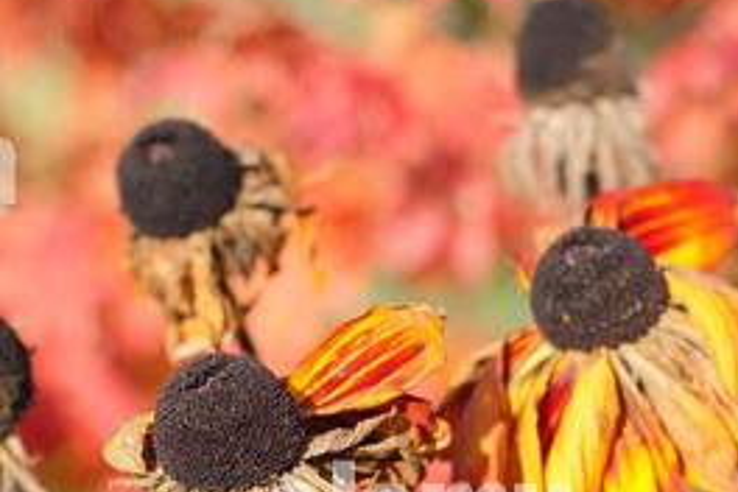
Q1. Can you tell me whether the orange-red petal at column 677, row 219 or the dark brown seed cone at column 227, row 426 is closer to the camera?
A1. The dark brown seed cone.

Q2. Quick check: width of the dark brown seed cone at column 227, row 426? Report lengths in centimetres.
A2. roughly 1.8 cm

